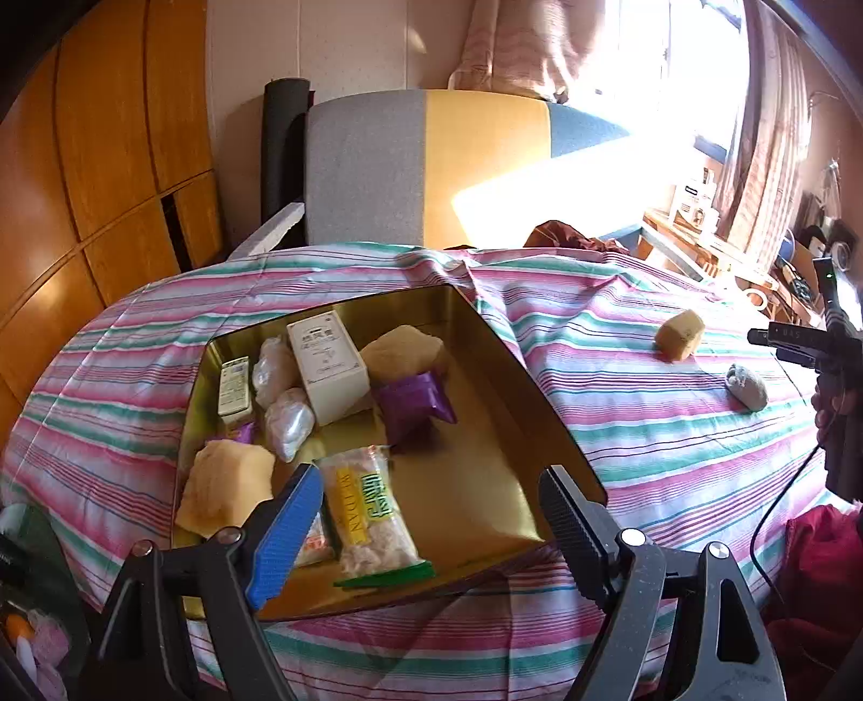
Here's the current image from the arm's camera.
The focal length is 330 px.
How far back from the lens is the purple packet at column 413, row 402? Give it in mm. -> 260 millimetres.
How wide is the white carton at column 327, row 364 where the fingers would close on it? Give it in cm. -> 5.2 centimetres.
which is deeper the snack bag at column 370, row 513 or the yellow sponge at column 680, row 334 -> The yellow sponge.
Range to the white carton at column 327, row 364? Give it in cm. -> 26.3 centimetres.
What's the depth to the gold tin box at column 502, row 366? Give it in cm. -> 28.9 centimetres.
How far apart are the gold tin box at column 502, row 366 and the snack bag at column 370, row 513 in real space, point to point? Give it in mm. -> 169 millimetres.
